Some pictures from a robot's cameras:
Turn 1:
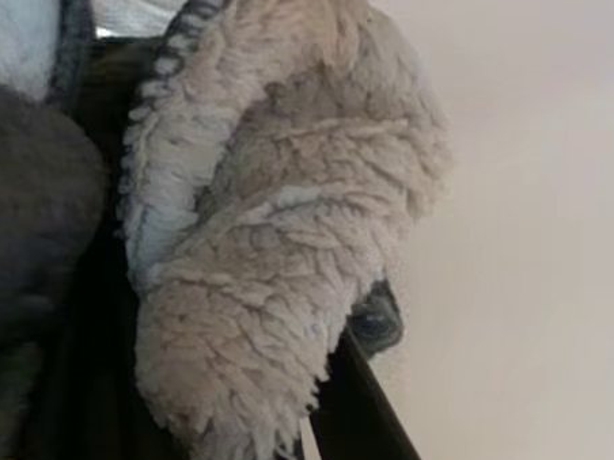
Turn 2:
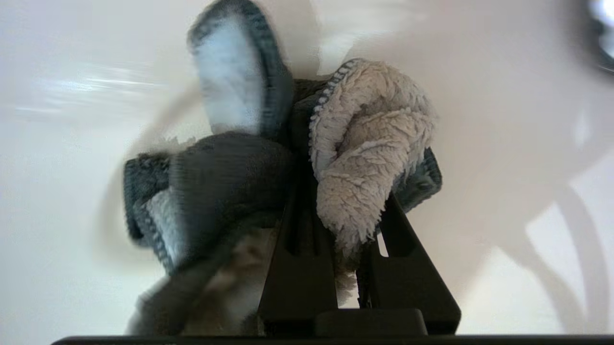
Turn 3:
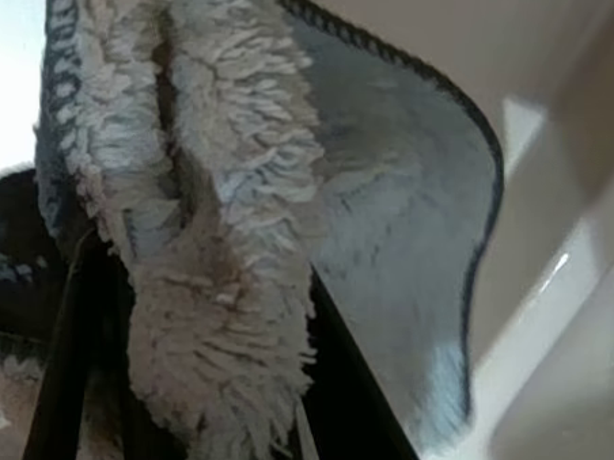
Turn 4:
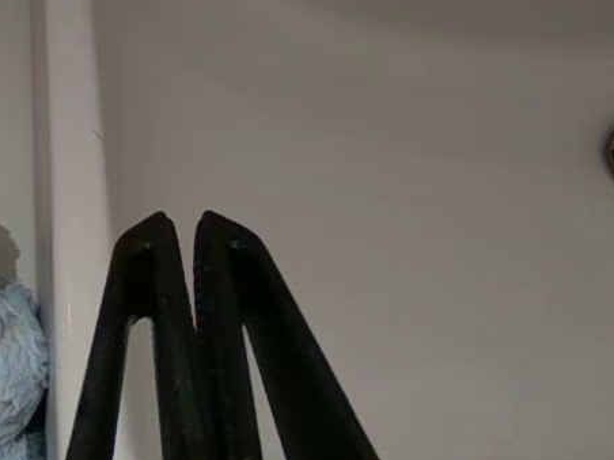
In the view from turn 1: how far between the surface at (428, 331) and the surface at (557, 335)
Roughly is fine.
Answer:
2 centimeters
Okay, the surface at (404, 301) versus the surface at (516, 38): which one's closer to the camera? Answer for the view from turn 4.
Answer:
The surface at (404, 301)
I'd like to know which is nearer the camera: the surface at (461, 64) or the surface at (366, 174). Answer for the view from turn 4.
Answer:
The surface at (366, 174)
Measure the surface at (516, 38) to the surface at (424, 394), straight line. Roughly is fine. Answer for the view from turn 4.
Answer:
24 centimeters
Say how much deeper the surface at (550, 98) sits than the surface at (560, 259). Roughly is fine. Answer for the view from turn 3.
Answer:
4 centimeters
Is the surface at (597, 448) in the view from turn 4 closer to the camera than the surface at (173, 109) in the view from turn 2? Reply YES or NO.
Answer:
NO
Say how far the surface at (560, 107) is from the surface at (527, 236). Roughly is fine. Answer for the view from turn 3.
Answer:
5 centimeters
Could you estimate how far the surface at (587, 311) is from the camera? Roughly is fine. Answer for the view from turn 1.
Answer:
14 centimeters
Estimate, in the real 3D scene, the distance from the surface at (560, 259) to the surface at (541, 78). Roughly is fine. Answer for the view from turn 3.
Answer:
7 centimeters
